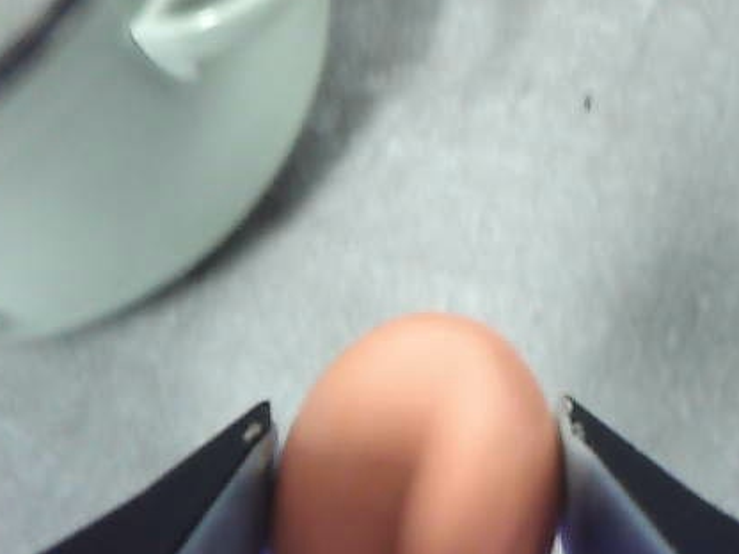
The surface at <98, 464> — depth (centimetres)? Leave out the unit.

30.6

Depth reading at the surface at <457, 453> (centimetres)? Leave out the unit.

10.2

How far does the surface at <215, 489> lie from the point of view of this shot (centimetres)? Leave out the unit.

10.0

